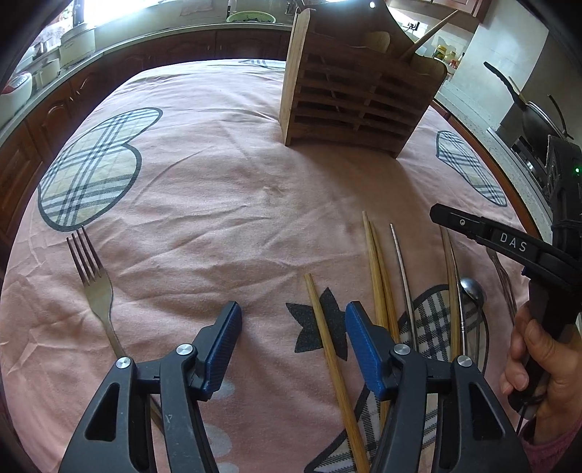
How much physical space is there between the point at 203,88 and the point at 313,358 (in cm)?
36.3

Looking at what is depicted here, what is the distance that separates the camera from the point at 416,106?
0.571ft

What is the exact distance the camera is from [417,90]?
156mm

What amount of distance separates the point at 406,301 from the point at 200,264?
0.14 m

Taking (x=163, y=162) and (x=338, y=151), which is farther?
(x=338, y=151)

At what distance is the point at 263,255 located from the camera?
0.462 ft

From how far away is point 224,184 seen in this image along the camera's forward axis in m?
0.16

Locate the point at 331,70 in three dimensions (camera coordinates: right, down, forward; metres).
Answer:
(0.031, -0.149, 0.141)

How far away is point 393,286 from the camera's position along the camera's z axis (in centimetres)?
14.9

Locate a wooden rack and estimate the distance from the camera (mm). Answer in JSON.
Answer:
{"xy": [349, 106], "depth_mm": 176}

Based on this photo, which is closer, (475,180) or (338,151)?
(338,151)

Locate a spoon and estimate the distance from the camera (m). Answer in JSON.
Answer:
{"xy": [472, 289], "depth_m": 0.158}

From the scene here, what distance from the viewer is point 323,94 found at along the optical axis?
16.2cm

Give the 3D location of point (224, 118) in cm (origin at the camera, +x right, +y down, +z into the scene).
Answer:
(-7.9, -14.7, 21.1)

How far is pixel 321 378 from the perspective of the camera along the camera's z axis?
11.2cm

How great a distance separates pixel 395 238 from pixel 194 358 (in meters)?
0.16

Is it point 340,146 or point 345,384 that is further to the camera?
point 340,146

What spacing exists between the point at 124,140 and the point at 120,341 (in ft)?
0.69

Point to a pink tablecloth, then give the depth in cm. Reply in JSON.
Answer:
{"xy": [226, 175], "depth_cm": 16.8}

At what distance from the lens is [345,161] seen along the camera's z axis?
0.21 m
